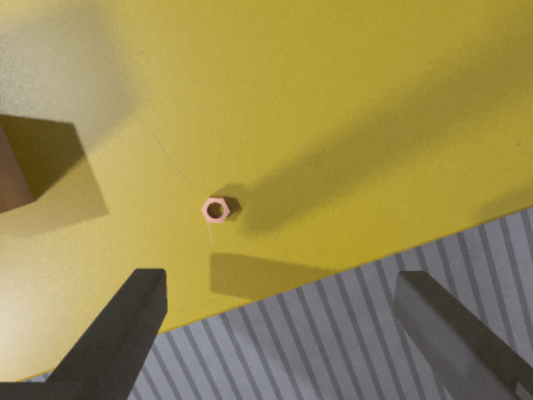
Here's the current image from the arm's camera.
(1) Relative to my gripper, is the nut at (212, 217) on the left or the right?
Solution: left
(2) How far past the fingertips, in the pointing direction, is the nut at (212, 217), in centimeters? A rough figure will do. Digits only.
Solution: 2
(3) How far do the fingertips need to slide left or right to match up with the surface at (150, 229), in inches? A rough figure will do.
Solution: 2 left
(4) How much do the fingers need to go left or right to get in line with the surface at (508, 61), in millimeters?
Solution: 82 right
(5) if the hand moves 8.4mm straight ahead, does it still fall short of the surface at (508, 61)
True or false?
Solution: true
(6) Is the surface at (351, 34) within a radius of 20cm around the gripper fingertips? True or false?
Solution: true
